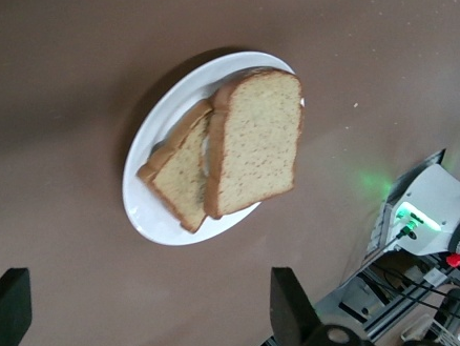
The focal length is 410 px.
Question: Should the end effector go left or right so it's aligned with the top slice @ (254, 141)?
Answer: right

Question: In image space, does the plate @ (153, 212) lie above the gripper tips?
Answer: yes

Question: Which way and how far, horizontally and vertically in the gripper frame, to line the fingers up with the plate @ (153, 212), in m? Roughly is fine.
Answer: 0.01 m to the left / 0.05 m down

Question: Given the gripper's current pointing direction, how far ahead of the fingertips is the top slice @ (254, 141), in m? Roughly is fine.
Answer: roughly 0.23 m

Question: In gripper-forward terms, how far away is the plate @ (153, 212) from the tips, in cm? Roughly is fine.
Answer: roughly 24 cm

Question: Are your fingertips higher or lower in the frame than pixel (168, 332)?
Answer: higher

